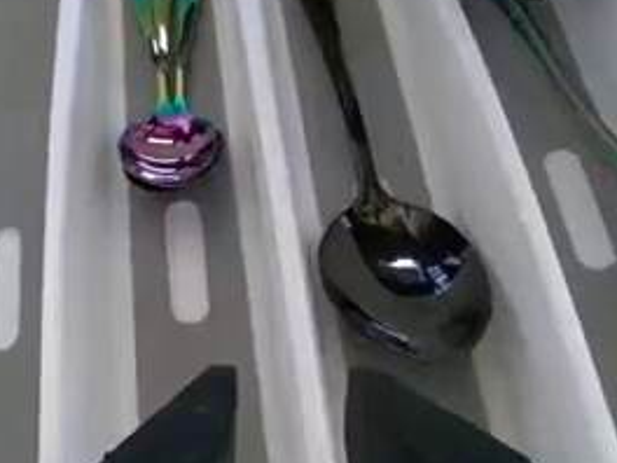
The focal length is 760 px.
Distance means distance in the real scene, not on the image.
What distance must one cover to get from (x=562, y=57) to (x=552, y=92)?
1.7 centimetres

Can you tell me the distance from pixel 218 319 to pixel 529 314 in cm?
8.7

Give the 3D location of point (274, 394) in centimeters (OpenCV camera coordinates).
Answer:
(-1.0, 4.6, 21.4)

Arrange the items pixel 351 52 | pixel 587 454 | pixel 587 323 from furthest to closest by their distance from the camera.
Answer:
1. pixel 351 52
2. pixel 587 323
3. pixel 587 454

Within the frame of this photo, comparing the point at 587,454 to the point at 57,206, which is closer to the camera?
the point at 587,454

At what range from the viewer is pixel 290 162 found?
0.815ft

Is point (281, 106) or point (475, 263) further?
point (281, 106)

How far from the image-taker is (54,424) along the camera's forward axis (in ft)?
0.642

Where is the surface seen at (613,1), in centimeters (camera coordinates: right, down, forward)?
(10.0, -7.6, 26.8)

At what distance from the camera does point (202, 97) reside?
265 millimetres

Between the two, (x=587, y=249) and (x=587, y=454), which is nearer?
(x=587, y=454)

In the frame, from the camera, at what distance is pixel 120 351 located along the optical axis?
0.720ft

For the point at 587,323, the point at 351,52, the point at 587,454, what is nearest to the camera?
the point at 587,454

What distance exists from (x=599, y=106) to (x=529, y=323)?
94 millimetres

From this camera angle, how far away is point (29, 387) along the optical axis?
0.214 meters

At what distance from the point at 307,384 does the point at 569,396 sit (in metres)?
0.065

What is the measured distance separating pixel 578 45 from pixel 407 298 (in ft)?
0.421

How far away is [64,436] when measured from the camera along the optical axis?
0.196m

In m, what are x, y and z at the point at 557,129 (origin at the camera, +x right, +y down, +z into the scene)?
(0.079, -0.032, 0.259)

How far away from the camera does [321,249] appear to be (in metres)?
0.223

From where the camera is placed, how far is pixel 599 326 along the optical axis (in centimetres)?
22.2

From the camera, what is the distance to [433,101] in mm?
260

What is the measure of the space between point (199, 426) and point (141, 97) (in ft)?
0.659
